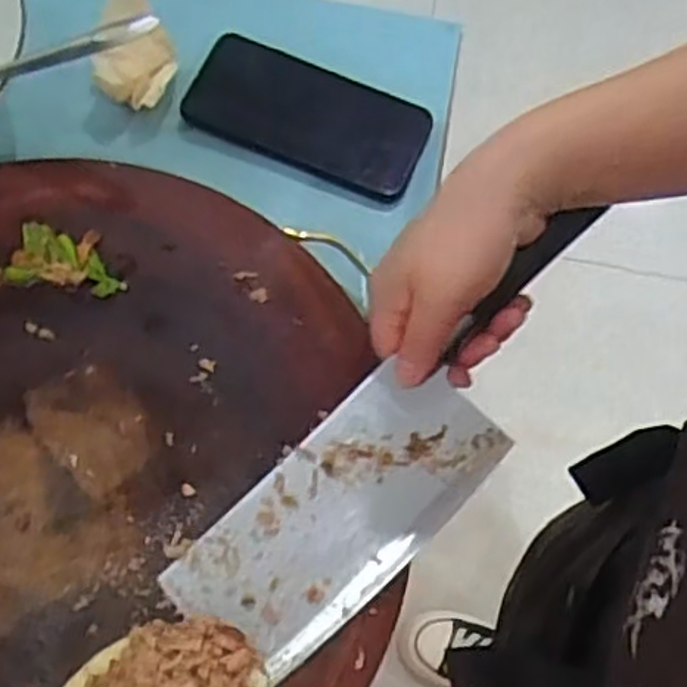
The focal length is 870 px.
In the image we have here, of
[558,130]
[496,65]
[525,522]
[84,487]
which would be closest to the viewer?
[558,130]

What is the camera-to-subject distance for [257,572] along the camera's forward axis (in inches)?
16.77

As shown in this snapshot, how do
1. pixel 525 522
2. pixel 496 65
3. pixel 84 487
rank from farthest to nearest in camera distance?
pixel 496 65 → pixel 525 522 → pixel 84 487

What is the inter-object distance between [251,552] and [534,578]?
25.1 cm

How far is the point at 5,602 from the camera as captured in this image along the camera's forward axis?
42.2 cm

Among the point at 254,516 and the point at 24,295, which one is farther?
the point at 24,295

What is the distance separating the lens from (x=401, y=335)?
1.427 feet

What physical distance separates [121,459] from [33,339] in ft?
0.285

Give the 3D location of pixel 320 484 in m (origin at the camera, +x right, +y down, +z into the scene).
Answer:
(-0.011, 0.070, 0.434)

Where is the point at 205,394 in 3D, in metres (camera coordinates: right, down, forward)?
(-0.075, 0.028, 0.470)

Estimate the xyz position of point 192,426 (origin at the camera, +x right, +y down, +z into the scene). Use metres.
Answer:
(-0.081, 0.044, 0.463)

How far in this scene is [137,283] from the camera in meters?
0.490

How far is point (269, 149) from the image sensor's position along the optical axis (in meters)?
0.569

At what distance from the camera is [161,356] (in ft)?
1.559

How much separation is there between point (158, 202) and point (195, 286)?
5.9cm

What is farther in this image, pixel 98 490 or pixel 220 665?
pixel 98 490

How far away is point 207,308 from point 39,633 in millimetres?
190

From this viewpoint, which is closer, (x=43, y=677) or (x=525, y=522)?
(x=43, y=677)

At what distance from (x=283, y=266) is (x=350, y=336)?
57 millimetres

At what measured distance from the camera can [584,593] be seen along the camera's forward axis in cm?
49.2

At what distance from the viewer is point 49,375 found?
47.1 cm

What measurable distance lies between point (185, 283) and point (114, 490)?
0.122 metres

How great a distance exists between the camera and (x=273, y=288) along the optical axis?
494 mm
